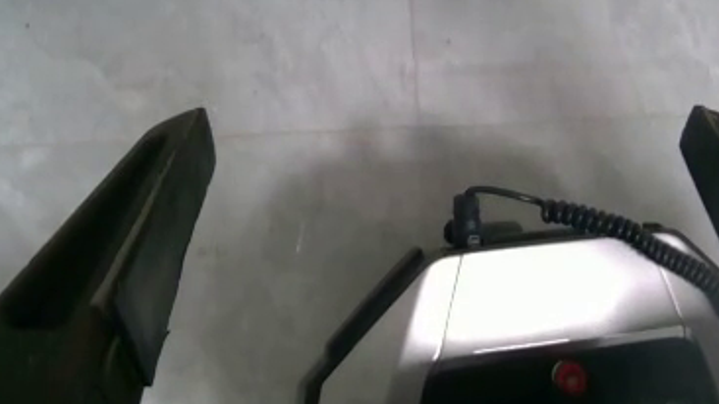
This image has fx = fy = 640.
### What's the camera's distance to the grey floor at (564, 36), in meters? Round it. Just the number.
0.80

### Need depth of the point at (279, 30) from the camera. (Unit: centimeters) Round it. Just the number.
76

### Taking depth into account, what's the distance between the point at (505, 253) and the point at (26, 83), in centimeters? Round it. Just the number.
56

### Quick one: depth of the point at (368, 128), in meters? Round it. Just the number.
0.78

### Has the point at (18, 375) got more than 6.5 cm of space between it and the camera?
yes

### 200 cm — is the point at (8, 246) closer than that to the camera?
yes

